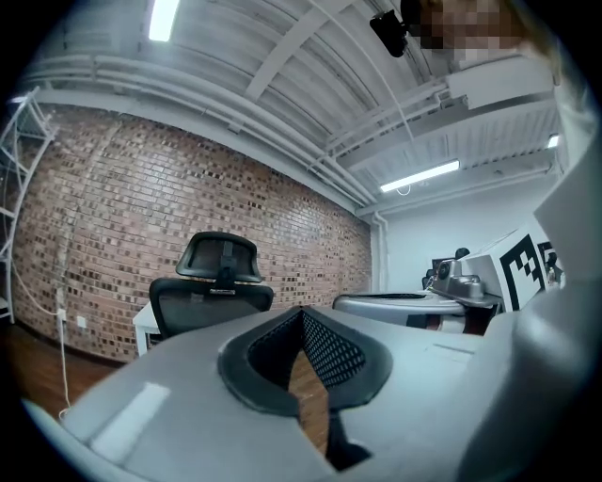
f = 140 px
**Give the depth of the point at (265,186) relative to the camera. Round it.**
1.62 metres

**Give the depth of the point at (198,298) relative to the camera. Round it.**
0.42 metres

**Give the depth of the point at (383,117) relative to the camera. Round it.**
1.13 metres

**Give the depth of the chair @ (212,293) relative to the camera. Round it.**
0.44 metres

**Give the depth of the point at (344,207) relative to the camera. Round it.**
2.68 metres

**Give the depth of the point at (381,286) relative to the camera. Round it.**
2.69 metres

